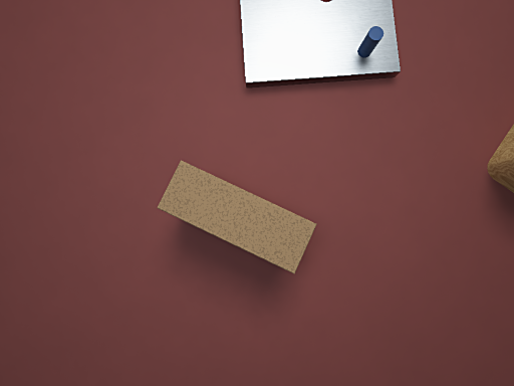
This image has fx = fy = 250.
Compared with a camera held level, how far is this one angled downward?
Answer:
Approx. 85°
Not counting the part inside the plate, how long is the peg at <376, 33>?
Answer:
Approx. 3.4 cm
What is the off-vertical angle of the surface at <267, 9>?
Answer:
Approx. 90°
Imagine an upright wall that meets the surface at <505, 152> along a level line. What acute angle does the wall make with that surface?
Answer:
Approx. 0°
